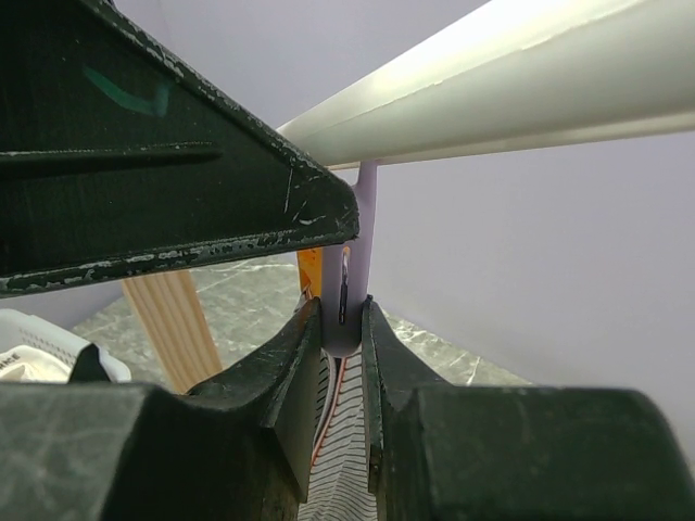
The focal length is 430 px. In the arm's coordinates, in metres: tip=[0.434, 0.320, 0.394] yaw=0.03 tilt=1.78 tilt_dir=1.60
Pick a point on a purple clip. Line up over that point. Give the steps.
Purple clip: pixel (345, 261)
Spot straight below the gripper: (340, 311)
Error right in the picture ≈ 0.004 m
Error up in the picture ≈ -0.005 m, ignoring height (the point only appears above the landing spot because of the viewpoint)
Picture right, in the arm's axes = (cos(yaw), sin(yaw)) = (cos(0.03), sin(0.03)) = (1.000, 0.030)
Picture up, in the arm's axes = (-sin(yaw), cos(yaw)) = (-0.030, 1.000)
Move = error right * picture right + error up * picture up = 0.004 * (1.000, 0.030) + (-0.005) * (-0.030, 1.000) = (0.004, -0.005) m
Goal = tip + move = (0.434, 0.320) + (0.004, -0.005) = (0.438, 0.315) m
Distance to move = sqrt(0.004^2 + (-0.005)^2) = 0.006 m
Already lined up (within 0.02 m)? 0.006 < 0.02, so yes
